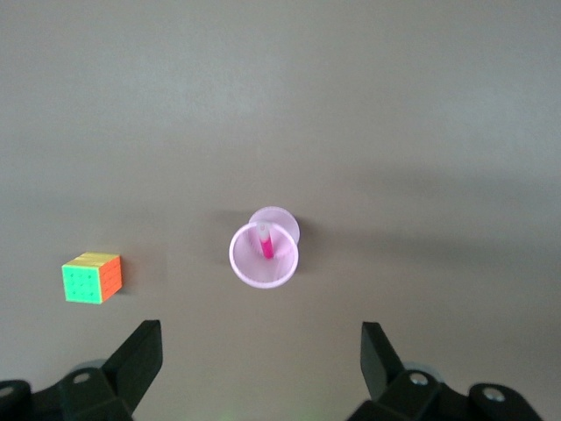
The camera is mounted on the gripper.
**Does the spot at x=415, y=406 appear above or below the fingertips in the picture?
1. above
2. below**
2

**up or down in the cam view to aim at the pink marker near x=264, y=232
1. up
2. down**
1

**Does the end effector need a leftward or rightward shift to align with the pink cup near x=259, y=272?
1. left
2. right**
1

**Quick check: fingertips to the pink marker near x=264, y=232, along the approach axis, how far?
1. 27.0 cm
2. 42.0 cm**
1

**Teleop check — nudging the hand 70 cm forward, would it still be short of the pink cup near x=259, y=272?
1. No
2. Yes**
1

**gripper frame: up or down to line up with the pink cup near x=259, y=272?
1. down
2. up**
1

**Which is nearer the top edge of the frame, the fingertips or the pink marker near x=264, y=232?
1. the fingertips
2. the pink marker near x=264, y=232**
2

